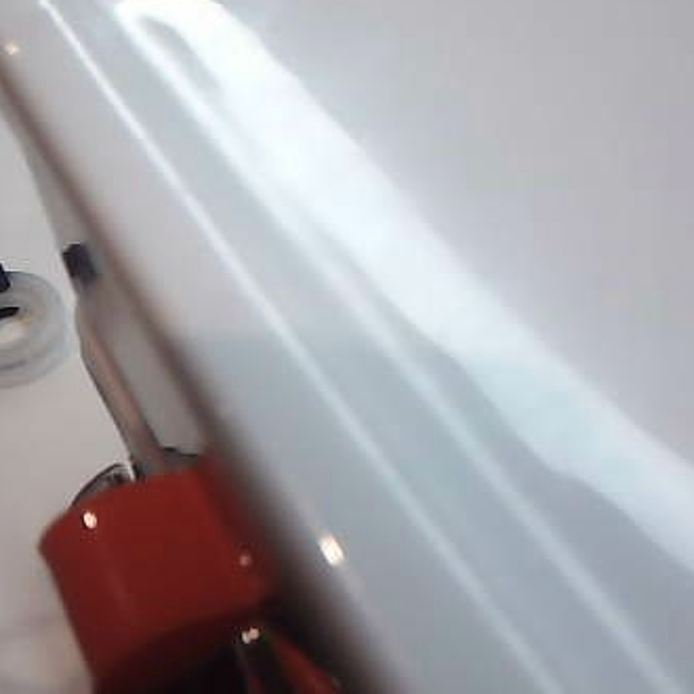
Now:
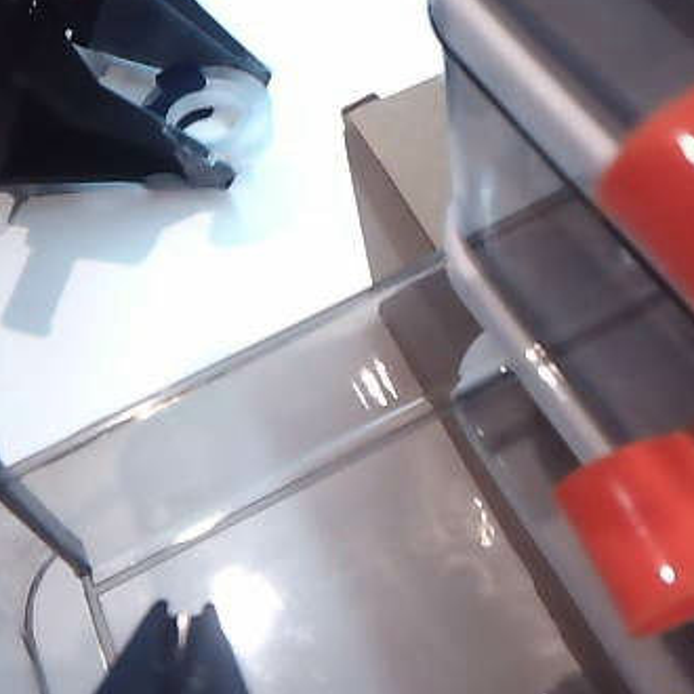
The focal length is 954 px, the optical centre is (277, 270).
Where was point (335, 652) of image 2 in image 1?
out of view
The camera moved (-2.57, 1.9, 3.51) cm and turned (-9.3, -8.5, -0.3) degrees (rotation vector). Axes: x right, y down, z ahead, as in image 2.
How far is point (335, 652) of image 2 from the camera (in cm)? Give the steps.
In image 1: out of view, so can't triangulate
Depth ≈ 25.8 cm
